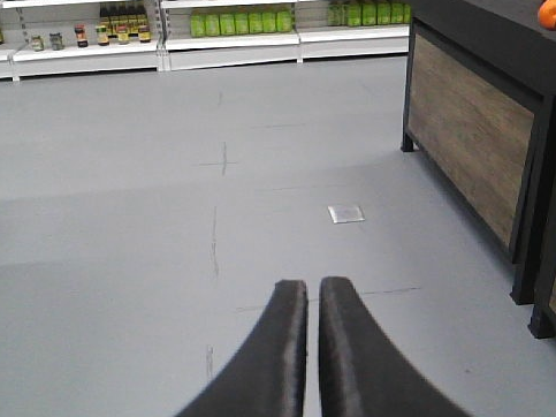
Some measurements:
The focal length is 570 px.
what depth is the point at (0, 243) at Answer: 202.3 centimetres or so.
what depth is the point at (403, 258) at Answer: 179.0 centimetres or so.
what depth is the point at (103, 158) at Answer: 262.7 centimetres or so.
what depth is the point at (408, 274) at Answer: 171.7 centimetres or so.
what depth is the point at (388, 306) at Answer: 159.3 centimetres or so.
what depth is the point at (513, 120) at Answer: 146.2 centimetres or so.
